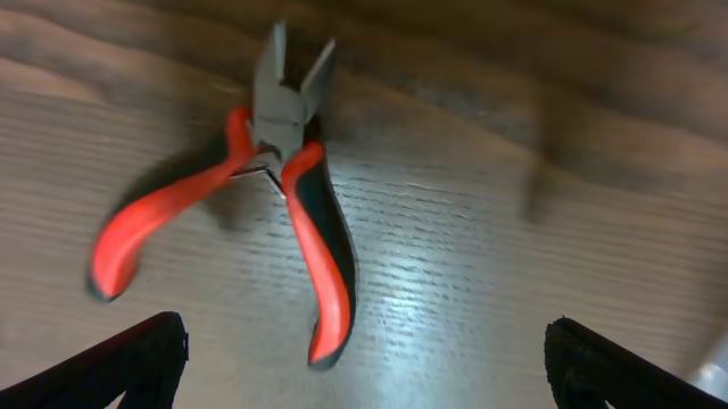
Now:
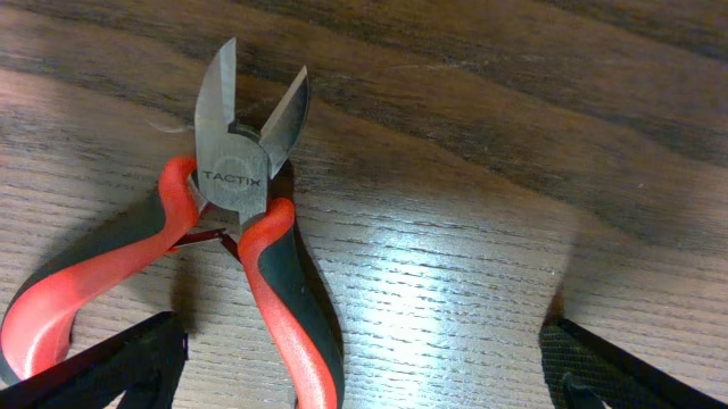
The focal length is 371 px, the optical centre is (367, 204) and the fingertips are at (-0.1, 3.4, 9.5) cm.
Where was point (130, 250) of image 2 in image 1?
[198, 181]
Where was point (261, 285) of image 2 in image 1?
[296, 206]
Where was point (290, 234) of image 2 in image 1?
[318, 168]
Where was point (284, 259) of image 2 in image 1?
[313, 187]
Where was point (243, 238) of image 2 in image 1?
[285, 166]
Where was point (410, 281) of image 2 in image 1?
[407, 213]
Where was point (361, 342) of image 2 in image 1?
[369, 270]
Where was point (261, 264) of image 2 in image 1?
[297, 187]
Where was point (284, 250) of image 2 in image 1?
[314, 180]
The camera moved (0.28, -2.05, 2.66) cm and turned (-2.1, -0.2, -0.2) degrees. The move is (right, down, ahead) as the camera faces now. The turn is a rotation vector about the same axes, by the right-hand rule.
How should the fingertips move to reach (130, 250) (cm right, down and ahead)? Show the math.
Match in image 1: (198, 181)
Lens distortion: small
Corrected for the turn = (198, 181) rotated by (2.1, 0.2, 0.2) degrees = (199, 167)
Shift in y = 167 − 250 = -83 px
Pixels from centre = 167 − 204 = -37 px
Depth = (focal length × move down − pixels from centre × move ahead) / shift = (371 × (-2.05) − (-37) × 2.66) / (-83) = (-760.55 − (-98.42)) / (-83) = -662.13 / (-83) = 8.0 cm
Right of the camera = (x − centre x) × depth / focal length = (130 − 367) × 8.0 / 371 = -5.1 cm
Down from the camera = (y − centre y) × depth / focal length = (250 − 204) × 8.0 / 371 = 1.0 cm
From the fingertips = (right, down, depth) − fingertips = (-5.1, 1.0, 8.0) − (-0.1, 3.4, 9.5) = (-5.0, -2.4, -1.5) cm
Would closing now pinch that exact spot? no
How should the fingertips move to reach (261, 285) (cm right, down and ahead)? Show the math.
Match in image 1: (296, 206)
Lens distortion: small
Corrected for the turn = (296, 206) rotated by (2.1, 0.2, 0.2) degrees = (297, 192)
Shift in y = 192 − 285 = -93 px
Pixels from centre = 192 − 204 = -12 px
Depth = (focal length × move down − pixels from centre × move ahead) / shift = (371 × (-2.05) − (-12) × 2.66) / (-93) = (-760.55 − (-31.92)) / (-93) = -728.63 / (-93) = 7.8 cm
Right of the camera = (x − centre x) × depth / focal length = (261 − 367) × 7.8 / 371 = -2.2 cm
Down from the camera = (y − centre y) × depth / focal length = (285 − 204) × 7.8 / 371 = 1.7 cm
From the fingertips = (right, down, depth) − fingertips = (-2.2, 1.7, 7.8) − (-0.1, 3.4, 9.5) = (-2.1, -1.7, -1.7) cm
Would closing now pinch that exact spot? no
